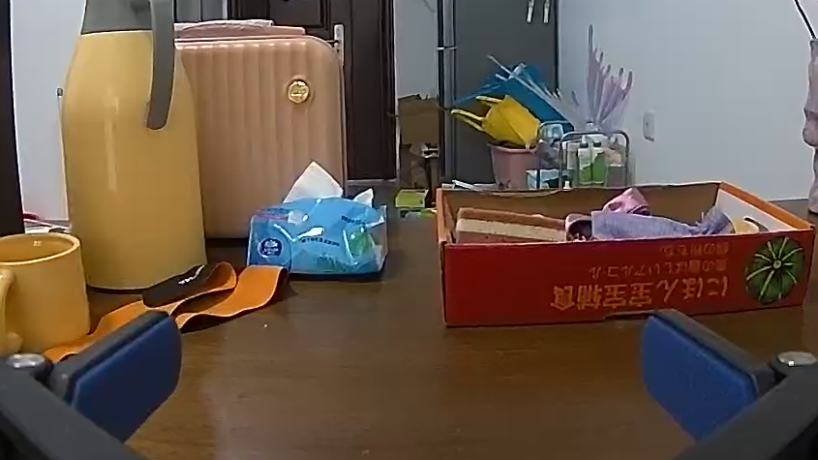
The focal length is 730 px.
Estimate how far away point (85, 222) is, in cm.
63.6
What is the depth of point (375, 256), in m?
0.69
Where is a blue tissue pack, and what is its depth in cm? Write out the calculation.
Position in the image: (320, 239)
Edges: (248, 237), (385, 237)
Size in the image = 385 - 248 = 137 px
Actual size ≈ 13.4 cm
Depth = focal length * actual size / size in the image = 730 * 13.4 / 137 = 71.4 cm
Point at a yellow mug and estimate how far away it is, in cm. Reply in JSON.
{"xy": [30, 297], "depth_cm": 47.9}
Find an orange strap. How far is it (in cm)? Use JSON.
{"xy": [214, 302], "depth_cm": 61.4}
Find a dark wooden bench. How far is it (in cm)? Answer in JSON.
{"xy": [417, 394], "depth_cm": 45.0}
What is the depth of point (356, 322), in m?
0.58
